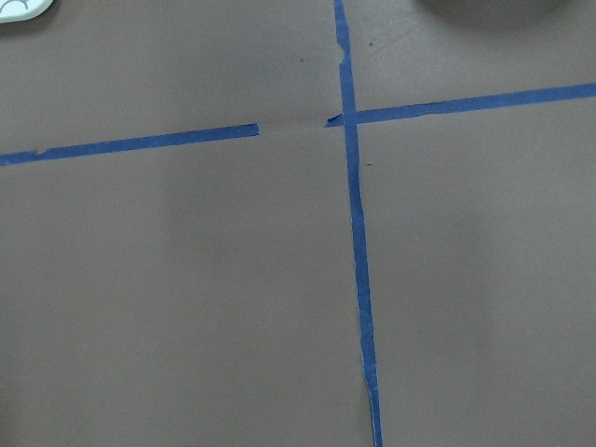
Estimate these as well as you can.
Operator: Where along the depth axis is point (x=92, y=245), counting from the camera?
A) 51 centimeters
B) 75 centimeters
C) 35 centimeters
D) 24 centimeters
Robot: C
Operator: Where along the depth axis is point (x=284, y=402), counting from the camera?
A) 11 centimeters
B) 16 centimeters
C) 22 centimeters
D) 32 centimeters
Robot: D
Operator: Where along the depth axis is point (x=149, y=23), counting from the camera?
A) 17 centimeters
B) 36 centimeters
Robot: B
Operator: Where along the depth axis is point (x=50, y=394), counting from the camera?
A) 23 centimeters
B) 10 centimeters
C) 16 centimeters
D) 34 centimeters
Robot: D
Operator: Where along the depth axis is point (x=290, y=429), counting from the camera?
A) 32 centimeters
B) 20 centimeters
Robot: A
Operator: Where along the depth axis is point (x=432, y=313), counting from the camera?
A) 52 centimeters
B) 31 centimeters
Robot: B
